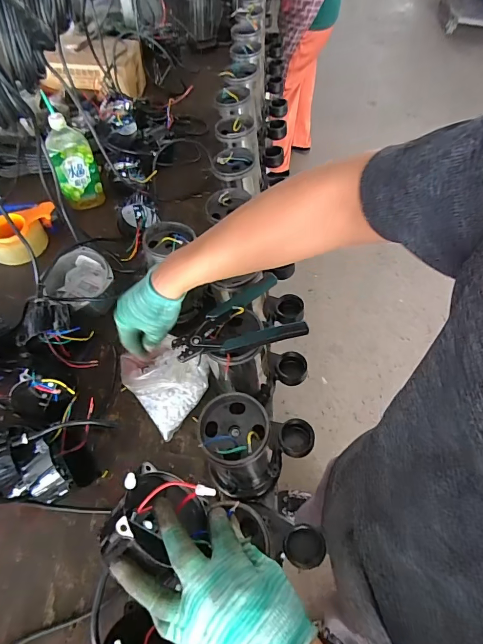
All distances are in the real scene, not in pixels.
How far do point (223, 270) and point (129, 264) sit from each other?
1.475ft

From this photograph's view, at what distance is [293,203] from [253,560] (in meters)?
0.35

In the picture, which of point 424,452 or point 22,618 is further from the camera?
point 22,618

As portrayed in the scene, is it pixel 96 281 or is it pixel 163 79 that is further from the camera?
pixel 163 79

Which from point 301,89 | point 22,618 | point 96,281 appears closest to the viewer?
point 22,618

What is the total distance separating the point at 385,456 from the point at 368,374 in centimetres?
127.1

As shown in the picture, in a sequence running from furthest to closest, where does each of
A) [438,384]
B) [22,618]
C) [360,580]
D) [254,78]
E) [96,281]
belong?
[254,78]
[96,281]
[22,618]
[360,580]
[438,384]

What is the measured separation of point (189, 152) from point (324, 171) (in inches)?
28.34

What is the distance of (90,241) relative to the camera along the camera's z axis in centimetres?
82.5

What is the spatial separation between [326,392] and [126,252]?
0.99 meters

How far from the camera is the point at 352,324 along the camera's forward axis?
167.5cm

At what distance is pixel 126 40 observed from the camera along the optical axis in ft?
3.61

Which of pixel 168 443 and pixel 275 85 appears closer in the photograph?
pixel 168 443

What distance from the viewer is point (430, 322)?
1.63 m

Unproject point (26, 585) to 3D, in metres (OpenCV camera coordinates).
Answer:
(-0.304, 0.373, 0.532)

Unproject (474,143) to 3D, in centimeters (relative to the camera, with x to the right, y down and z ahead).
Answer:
(16.2, -12.4, 26.8)

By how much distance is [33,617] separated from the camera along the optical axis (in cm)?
51.2

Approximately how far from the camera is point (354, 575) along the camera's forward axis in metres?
0.40

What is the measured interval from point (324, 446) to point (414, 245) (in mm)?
1236

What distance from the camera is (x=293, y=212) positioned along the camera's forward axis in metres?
0.41

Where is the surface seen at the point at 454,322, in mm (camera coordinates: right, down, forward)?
(170, 1, 307)

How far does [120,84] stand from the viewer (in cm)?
108.7

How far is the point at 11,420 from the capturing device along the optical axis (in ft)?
2.19
